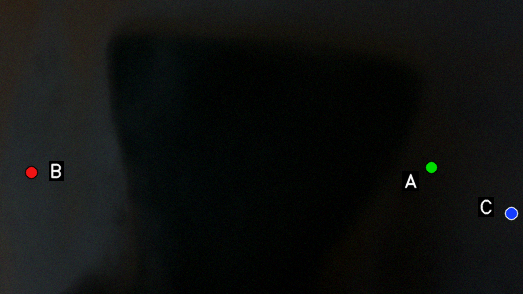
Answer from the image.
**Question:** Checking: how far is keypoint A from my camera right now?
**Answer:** approx. 89 millimetres

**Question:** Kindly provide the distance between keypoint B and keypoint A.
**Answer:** approx. 89 millimetres

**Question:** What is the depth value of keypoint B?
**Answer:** approx. 94 millimetres

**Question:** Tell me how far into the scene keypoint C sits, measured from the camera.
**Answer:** approx. 89 millimetres

